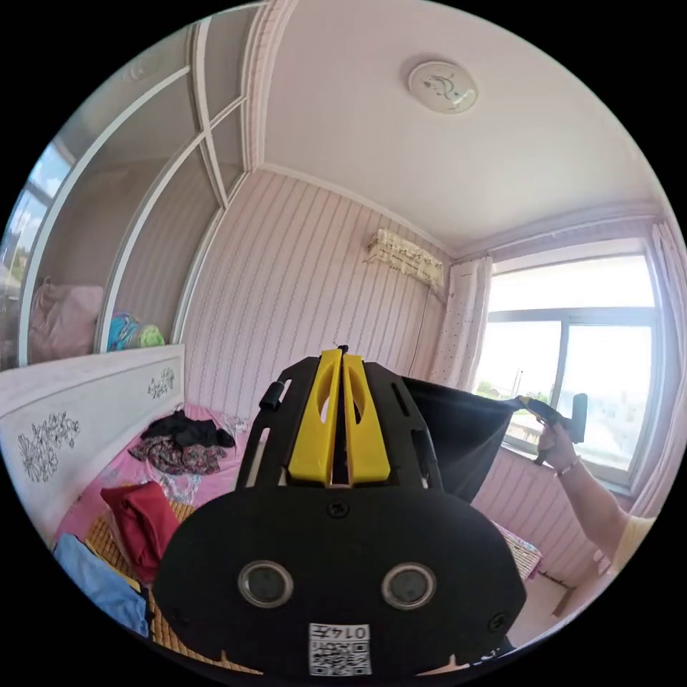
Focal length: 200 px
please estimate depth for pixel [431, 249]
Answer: 187.7 centimetres
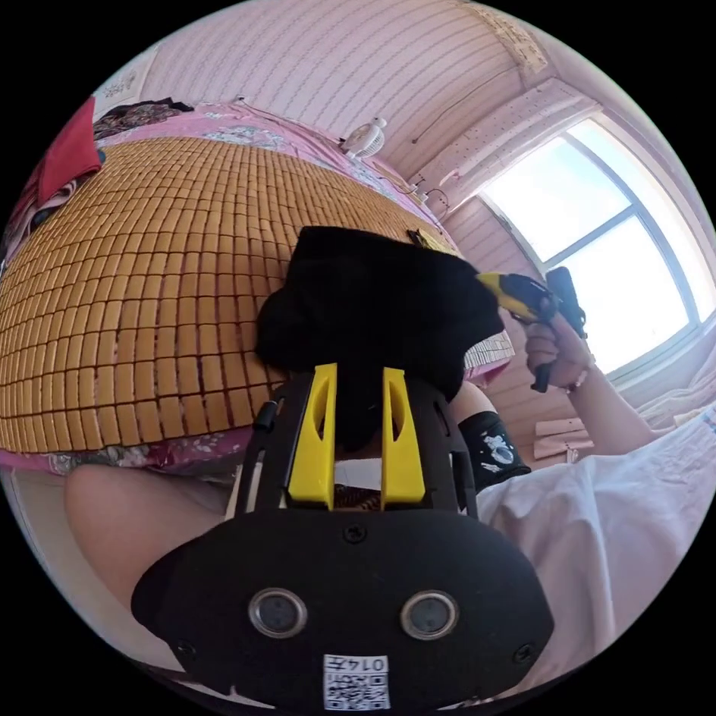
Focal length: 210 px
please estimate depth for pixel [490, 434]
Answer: 37.4 centimetres
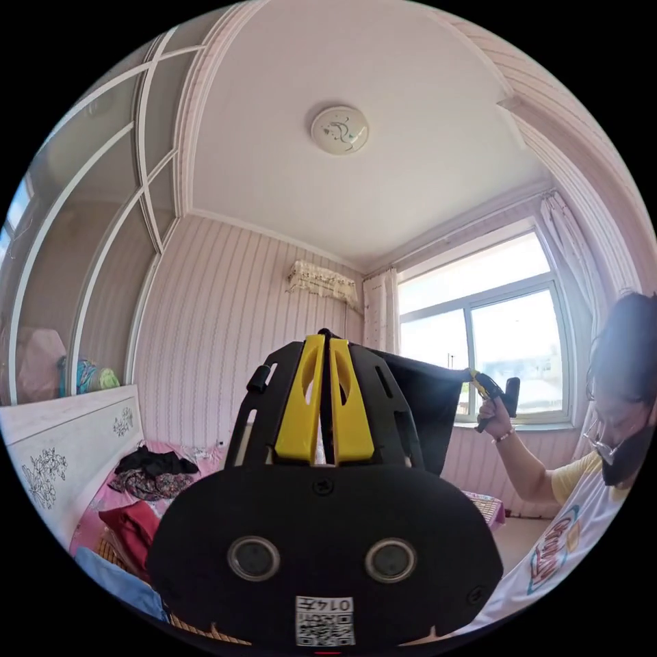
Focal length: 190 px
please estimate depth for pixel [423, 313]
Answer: 190.1 centimetres
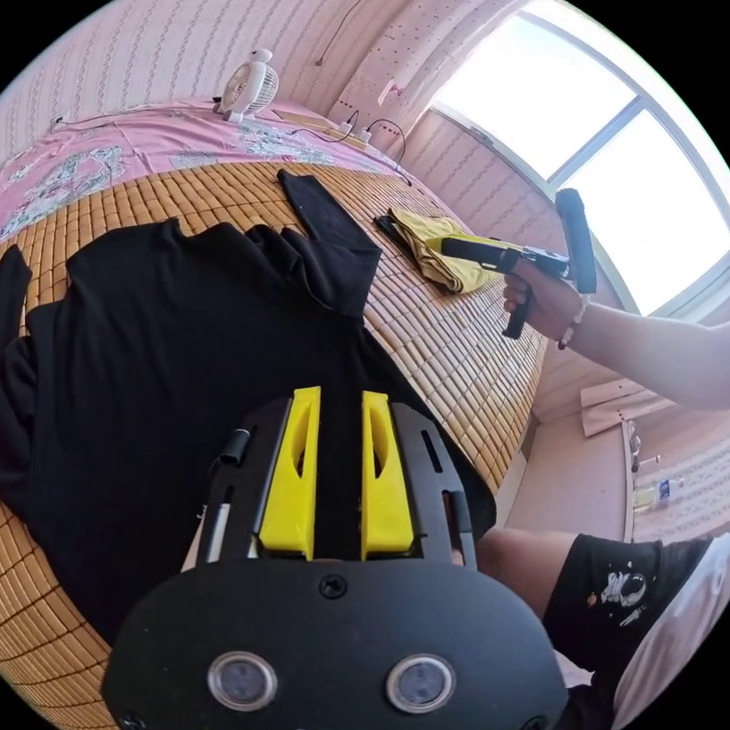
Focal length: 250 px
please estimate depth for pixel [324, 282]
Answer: 34.4 centimetres
